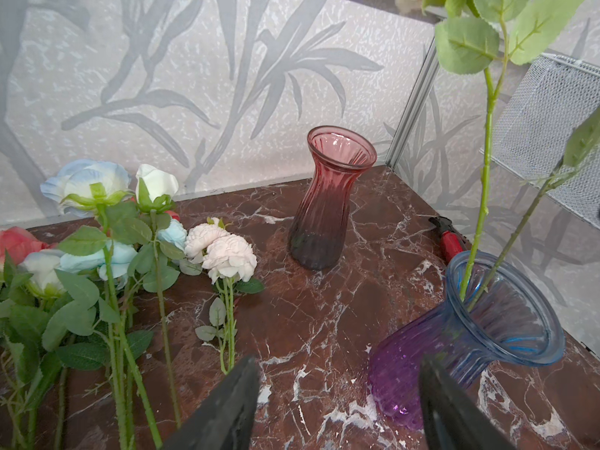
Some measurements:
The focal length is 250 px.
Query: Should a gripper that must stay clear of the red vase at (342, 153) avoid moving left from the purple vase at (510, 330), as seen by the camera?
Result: yes
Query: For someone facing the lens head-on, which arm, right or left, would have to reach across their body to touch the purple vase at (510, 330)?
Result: right
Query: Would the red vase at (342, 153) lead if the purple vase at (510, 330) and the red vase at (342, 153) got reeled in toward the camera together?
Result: no
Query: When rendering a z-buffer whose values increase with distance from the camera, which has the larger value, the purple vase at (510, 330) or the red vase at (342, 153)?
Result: the red vase
